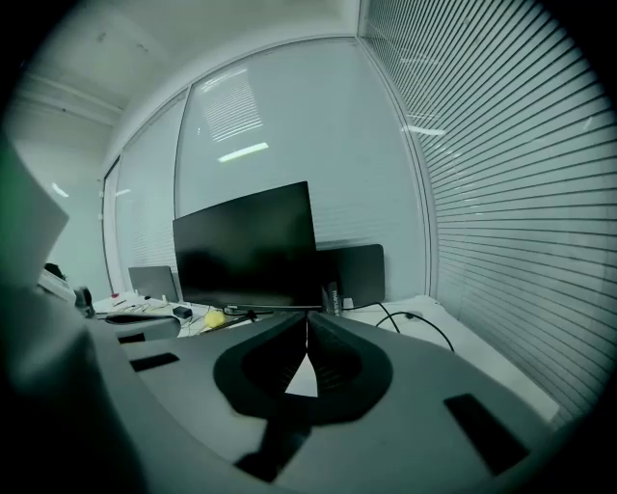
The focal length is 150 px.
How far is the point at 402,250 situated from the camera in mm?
540

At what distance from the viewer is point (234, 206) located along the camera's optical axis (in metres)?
0.412

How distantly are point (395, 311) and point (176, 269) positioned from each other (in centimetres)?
111.1

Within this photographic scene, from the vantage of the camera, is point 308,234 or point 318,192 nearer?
point 308,234

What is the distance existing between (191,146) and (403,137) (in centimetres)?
113.5

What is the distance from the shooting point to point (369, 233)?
553mm

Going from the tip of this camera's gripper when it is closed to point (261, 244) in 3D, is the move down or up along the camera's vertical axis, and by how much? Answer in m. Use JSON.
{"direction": "up", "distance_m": 0.054}

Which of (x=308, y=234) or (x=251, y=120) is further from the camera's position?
(x=251, y=120)

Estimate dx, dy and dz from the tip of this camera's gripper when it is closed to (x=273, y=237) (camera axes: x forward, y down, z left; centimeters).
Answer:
(28.4, -7.3, 9.2)

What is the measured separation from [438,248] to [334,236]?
447 millimetres

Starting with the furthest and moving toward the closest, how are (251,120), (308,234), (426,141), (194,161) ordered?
(194,161) → (251,120) → (426,141) → (308,234)

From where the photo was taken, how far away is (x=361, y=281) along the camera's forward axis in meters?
0.510

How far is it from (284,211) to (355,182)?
0.337 m

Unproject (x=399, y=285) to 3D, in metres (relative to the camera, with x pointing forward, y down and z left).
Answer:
(0.549, 0.171, -0.384)

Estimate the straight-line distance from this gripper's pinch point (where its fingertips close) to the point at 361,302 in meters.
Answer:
0.491

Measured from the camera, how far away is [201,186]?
0.629m

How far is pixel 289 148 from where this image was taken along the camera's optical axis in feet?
1.827

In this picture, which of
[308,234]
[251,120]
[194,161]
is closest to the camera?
[308,234]

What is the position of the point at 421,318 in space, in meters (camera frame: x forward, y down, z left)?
(0.369, 0.238, -0.361)

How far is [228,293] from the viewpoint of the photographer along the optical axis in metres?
0.433

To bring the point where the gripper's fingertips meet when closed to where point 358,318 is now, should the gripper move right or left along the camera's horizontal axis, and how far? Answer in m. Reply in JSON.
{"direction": "right", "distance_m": 0.178}

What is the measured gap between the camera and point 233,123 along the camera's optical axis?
0.573m

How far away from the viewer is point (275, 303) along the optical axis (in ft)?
1.305

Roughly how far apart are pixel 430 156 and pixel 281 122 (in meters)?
0.663

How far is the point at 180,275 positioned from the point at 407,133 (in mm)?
1168

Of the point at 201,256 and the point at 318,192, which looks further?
the point at 318,192

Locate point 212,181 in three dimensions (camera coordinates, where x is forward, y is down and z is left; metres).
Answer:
(0.617, -0.317, 0.484)
